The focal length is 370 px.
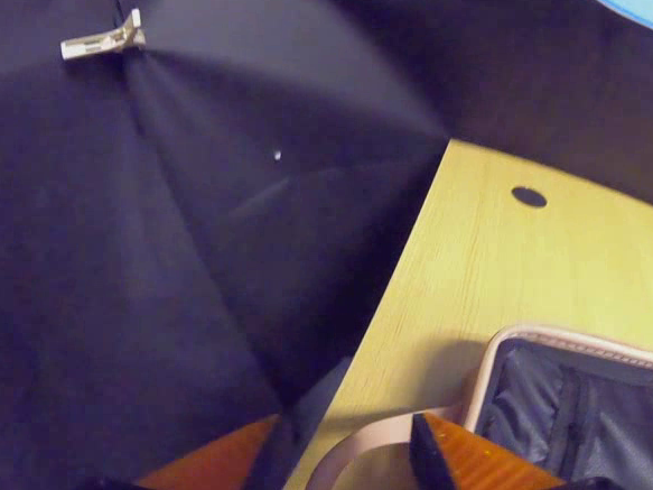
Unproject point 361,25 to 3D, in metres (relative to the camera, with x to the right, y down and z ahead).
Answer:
(0.041, -0.345, 0.407)

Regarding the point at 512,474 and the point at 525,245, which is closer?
the point at 512,474

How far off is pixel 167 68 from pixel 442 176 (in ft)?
1.253

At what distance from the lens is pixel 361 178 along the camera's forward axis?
54.0cm

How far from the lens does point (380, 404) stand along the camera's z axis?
23.4 centimetres

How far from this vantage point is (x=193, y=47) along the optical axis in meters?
0.325

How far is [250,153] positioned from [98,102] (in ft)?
0.675

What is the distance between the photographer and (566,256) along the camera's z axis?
355 mm

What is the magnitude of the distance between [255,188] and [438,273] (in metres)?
0.259

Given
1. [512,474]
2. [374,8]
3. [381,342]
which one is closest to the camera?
[512,474]

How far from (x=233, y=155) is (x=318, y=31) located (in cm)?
22.0

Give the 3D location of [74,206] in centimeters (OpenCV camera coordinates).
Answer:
(-23.5, -4.2, 27.3)

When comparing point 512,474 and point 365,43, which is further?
point 365,43

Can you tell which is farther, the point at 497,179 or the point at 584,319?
the point at 497,179

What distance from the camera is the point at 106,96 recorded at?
0.281 m

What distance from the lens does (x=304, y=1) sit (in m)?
0.369

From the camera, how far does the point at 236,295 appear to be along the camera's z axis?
0.450 meters

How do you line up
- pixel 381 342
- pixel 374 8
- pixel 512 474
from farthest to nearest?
1. pixel 374 8
2. pixel 381 342
3. pixel 512 474

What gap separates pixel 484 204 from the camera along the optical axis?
0.424 m

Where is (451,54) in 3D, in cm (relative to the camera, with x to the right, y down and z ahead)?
(16.5, -29.9, 40.5)

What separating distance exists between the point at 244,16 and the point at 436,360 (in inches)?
18.40

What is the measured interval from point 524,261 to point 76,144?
476 mm

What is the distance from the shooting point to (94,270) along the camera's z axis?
11.67 inches
